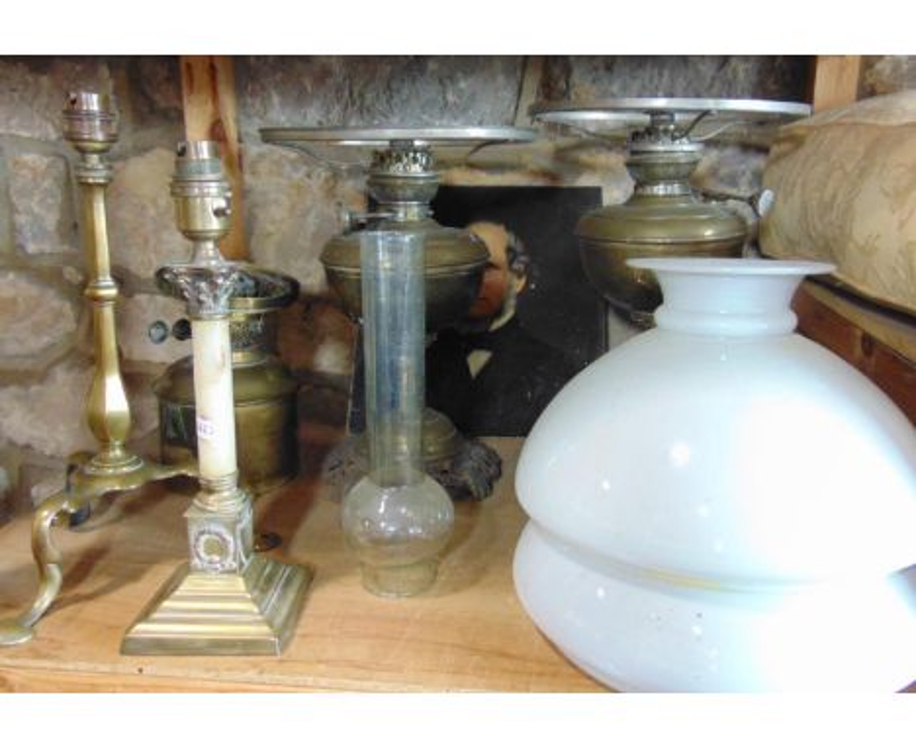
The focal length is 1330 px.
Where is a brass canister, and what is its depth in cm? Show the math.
Position in the image: (249, 390)
Edges: (241, 482), (263, 271)
Size in pixels = √((263 - 241)² + (482 - 271)²) = 212 px
Physical size ≈ 17.8 cm
Distance = focal length · physical size / size in pixels = 1330 · 17.8 / 212 = 111.7 cm
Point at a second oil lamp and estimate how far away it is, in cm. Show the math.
Position in the image: (441, 261)
Edges: (386, 128), (457, 496)
Size in pixels = √((457 - 386)² + (496 - 128)²) = 375 px
Physical size ≈ 30.1 cm
Distance = focal length · physical size / size in pixels = 1330 · 30.1 / 375 = 106.8 cm
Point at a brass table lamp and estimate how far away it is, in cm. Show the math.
Position in the image: (220, 506)
Edges: (200, 141), (224, 651)
Size in pixels = √((224 - 200)² + (651 - 141)²) = 511 px
Physical size ≈ 35.3 cm
Distance = focal length · physical size / size in pixels = 1330 · 35.3 / 511 = 91.9 cm
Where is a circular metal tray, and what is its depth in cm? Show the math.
Position in the image: (676, 106)
Edges: (531, 114), (809, 112)
Size in pixels = √((809 - 531)² + (114 - 112)²) = 278 px
Physical size ≈ 22.8 cm
Distance = focal length · physical size / size in pixels = 1330 · 22.8 / 278 = 109.1 cm
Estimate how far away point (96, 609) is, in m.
0.956
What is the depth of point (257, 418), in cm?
110.6
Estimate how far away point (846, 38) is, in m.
1.097
